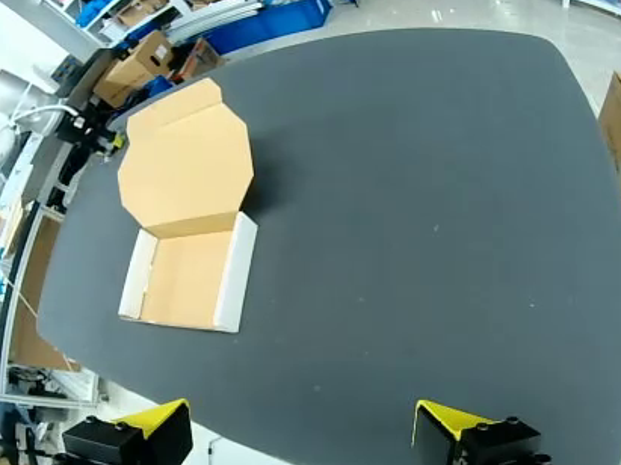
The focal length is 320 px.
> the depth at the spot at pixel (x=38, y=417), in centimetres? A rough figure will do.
Approx. 125 centimetres.
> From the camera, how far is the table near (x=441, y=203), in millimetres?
Approx. 336 millimetres.
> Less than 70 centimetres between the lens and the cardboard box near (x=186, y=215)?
Yes.
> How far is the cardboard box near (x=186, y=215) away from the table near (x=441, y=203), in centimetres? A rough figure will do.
Approx. 32 centimetres.
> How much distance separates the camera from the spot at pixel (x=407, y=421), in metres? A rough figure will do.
Approx. 0.25 metres.
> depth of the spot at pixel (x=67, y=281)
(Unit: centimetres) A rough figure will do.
Approx. 58 centimetres.
